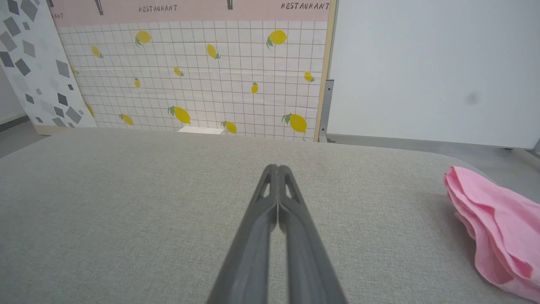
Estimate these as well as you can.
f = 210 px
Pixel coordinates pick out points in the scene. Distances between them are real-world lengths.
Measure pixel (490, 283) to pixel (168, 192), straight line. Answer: ~410 millimeters
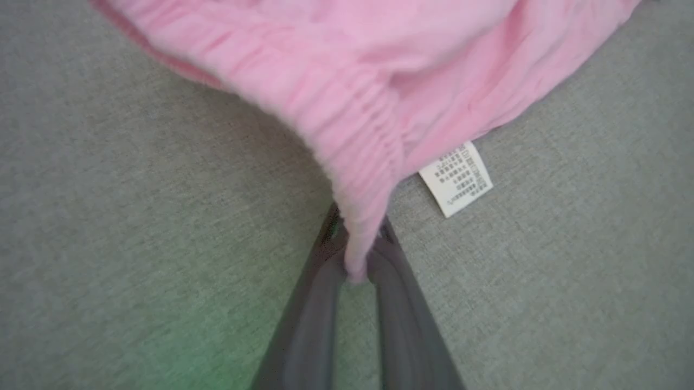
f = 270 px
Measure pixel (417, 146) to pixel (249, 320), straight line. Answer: ~88 millimeters
